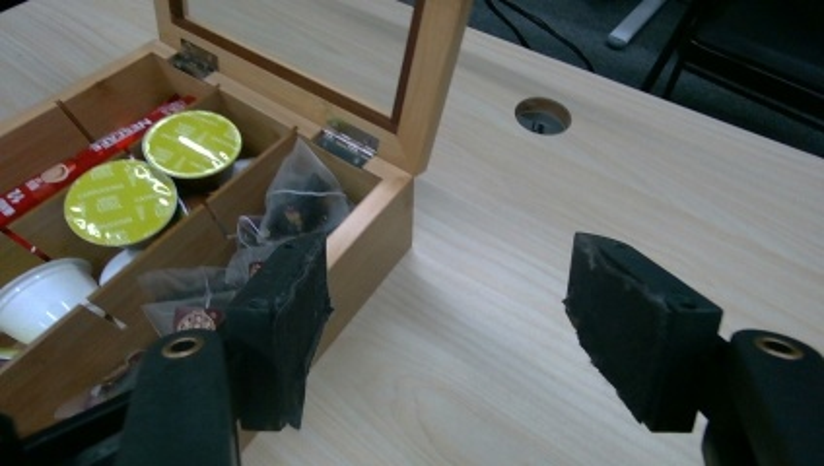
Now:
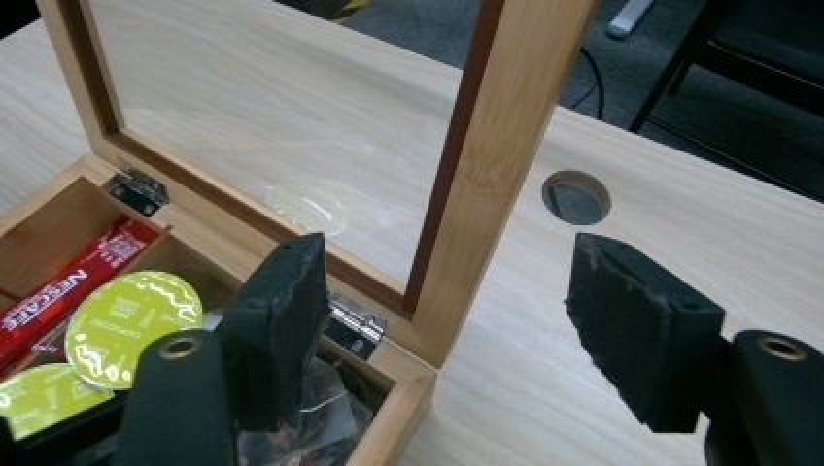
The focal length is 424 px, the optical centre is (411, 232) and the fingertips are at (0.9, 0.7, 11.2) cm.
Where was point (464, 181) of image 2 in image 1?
out of view
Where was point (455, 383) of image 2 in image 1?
[432, 234]
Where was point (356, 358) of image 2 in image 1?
[354, 168]
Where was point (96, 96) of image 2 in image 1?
out of view
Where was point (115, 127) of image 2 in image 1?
[181, 13]
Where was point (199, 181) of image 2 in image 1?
[245, 50]
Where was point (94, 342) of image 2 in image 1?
[163, 147]
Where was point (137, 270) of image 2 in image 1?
[193, 110]
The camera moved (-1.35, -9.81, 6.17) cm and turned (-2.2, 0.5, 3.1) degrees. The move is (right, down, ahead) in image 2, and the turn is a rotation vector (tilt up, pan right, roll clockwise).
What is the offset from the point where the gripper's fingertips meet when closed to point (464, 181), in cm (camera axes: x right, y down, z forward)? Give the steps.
Match in image 1: out of view, so can't triangulate
Estimated depth ≈ 12.3 cm
Right of the camera = (x - centre x) * depth / focal length = (464 - 411) * 12.3 / 424 = 1.5 cm
Down from the camera = (y - centre y) * depth / focal length = (181 - 232) * 12.3 / 424 = -1.5 cm
From the fingertips = (right, down, depth) - fingertips = (1.5, -1.5, 12.3) - (0.9, 0.7, 11.2) = (0.6, -2.2, 1.1) cm
Is that point where the fingertips would close? no
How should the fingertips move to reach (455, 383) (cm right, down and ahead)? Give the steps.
Match in image 1: (432, 234)
Lens distortion: small
Without the rotation = (432, 234) rotated by (2.2, -0.5, -3.1) degrees = (428, 217)
Disparity in y = 217 - 383 = -166 px
Pixels from centre = 217 - 232 = -15 px
Depth = (focal length * move down - pixels from centre * move ahead) / disparity = (424 * (-9.81) - (-15) * 6.17) / (-166) = (-4159.44 - (-92.55)) / (-166) = -4066.89 / (-166) = 24.5 cm
Right of the camera = (x - centre x) * depth / focal length = (455 - 411) * 24.5 / 424 = 2.5 cm
Down from the camera = (y - centre y) * depth / focal length = (383 - 232) * 24.5 / 424 = 8.7 cm
From the fingertips = (right, down, depth) - fingertips = (2.5, 8.7, 24.5) - (0.9, 0.7, 11.2) = (1.6, 8.0, 13.3) cm
Is that point where the fingertips would close? no
